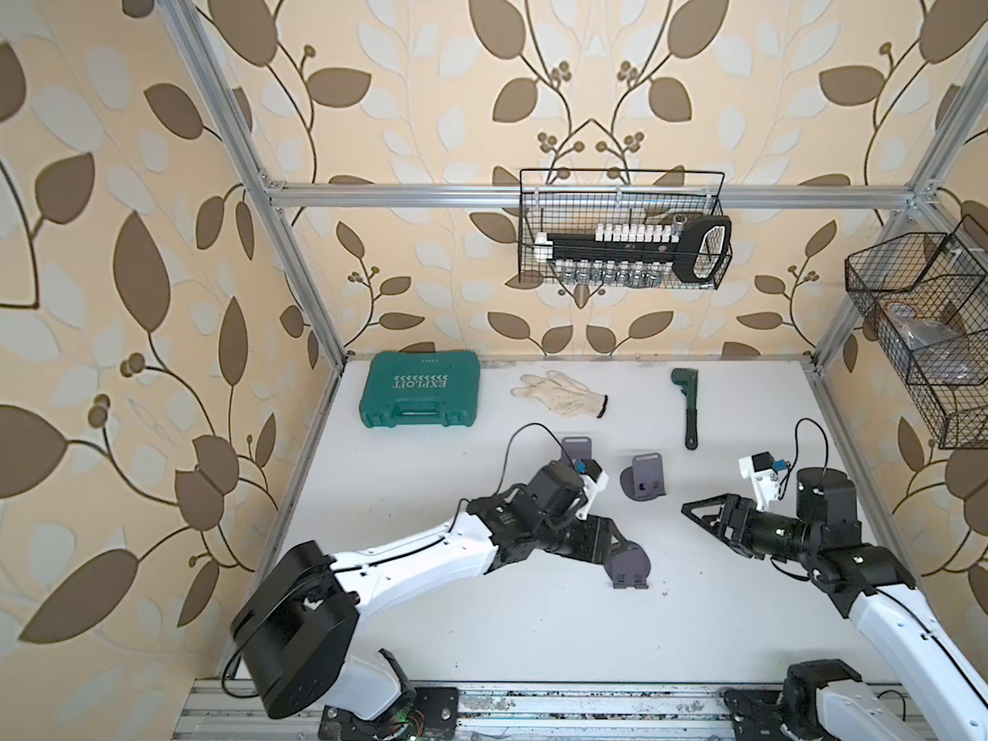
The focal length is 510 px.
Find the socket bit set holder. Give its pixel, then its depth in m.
(686, 249), 0.845 m
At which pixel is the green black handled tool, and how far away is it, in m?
(688, 380), 1.165 m
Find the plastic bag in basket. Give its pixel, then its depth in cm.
(939, 351), 71.0 cm
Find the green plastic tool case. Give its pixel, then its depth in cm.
(401, 387), 111.3 cm
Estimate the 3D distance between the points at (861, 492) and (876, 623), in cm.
57.5
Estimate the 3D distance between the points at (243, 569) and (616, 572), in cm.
67.0
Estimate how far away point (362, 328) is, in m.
1.210
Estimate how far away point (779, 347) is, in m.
1.238
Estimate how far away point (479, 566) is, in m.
0.573
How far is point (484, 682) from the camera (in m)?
0.788
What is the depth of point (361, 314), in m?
1.169
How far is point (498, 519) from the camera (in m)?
0.609
